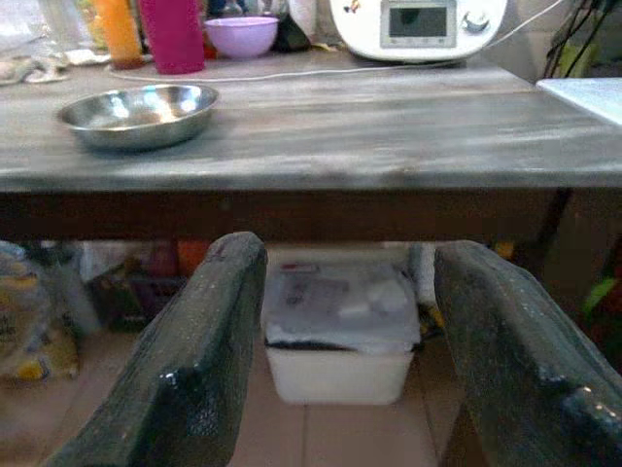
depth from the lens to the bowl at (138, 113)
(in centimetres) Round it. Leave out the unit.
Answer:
43
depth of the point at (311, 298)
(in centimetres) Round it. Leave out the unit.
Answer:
83
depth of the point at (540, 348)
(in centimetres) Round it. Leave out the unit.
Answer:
6
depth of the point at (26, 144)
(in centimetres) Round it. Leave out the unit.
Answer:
39
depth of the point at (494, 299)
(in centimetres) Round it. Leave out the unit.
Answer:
7
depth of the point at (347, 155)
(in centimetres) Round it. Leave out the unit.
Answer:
35
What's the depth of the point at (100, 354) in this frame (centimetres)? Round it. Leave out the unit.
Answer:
105
